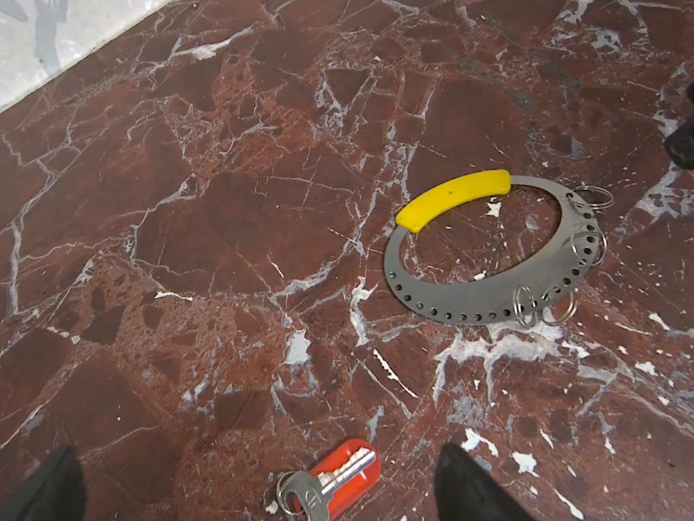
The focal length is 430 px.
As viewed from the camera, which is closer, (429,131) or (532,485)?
(532,485)

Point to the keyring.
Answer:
[432, 298]

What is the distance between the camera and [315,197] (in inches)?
12.52

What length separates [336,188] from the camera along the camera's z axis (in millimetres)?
321

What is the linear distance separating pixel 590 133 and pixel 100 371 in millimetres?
367

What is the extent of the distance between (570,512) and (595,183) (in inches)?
7.44

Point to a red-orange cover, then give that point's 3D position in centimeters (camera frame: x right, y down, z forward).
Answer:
(347, 494), at (-0.3, 10.9, 23.2)

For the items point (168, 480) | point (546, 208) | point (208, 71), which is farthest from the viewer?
point (208, 71)

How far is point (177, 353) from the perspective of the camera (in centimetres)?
26.3

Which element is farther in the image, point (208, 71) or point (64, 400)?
point (208, 71)

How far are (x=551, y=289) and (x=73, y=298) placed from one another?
0.307 metres

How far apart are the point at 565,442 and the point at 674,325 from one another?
0.090 m

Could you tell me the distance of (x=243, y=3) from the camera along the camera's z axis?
0.430m

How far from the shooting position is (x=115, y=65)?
0.390 metres

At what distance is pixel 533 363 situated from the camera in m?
0.269

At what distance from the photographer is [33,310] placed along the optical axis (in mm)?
273

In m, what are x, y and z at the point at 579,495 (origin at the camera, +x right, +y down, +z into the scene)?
(0.104, 0.101, 0.241)

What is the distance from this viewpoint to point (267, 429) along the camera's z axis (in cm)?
24.6

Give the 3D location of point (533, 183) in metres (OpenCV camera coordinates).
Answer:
(0.119, -0.049, 0.318)
